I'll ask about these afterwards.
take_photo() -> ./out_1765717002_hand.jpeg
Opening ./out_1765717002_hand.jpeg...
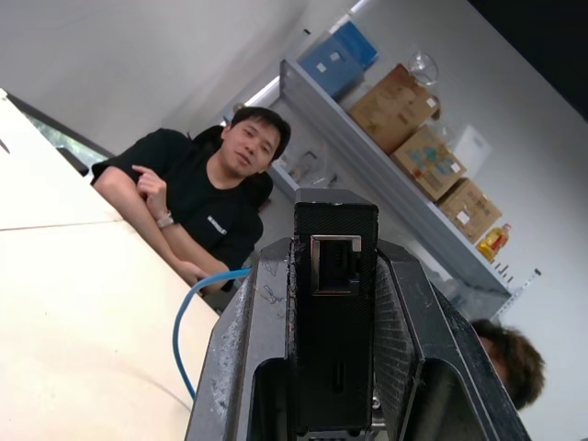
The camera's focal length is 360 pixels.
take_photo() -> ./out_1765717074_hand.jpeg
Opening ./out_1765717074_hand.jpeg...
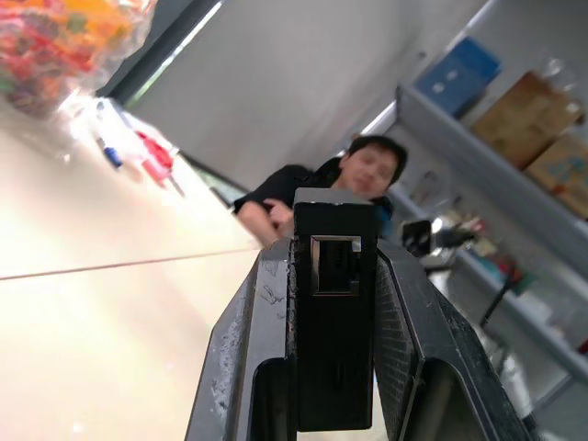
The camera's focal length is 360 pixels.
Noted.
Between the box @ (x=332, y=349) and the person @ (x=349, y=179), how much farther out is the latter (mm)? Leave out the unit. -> 998
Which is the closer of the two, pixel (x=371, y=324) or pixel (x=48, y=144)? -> pixel (x=371, y=324)
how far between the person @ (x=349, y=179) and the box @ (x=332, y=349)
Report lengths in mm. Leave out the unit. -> 1022
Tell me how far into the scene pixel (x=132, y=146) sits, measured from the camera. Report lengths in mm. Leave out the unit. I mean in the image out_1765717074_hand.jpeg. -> 533
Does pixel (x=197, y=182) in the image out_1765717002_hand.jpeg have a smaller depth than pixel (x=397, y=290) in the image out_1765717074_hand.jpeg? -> No.
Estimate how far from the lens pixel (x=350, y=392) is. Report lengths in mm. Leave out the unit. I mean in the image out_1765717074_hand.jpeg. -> 87
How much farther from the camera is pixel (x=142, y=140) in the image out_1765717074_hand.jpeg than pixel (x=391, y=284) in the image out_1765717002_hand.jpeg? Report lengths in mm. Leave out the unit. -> 514
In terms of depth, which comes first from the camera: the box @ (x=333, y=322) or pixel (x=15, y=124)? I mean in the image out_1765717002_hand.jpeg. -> box @ (x=333, y=322)
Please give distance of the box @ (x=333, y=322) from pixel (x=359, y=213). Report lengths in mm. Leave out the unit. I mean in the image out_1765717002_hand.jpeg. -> 27
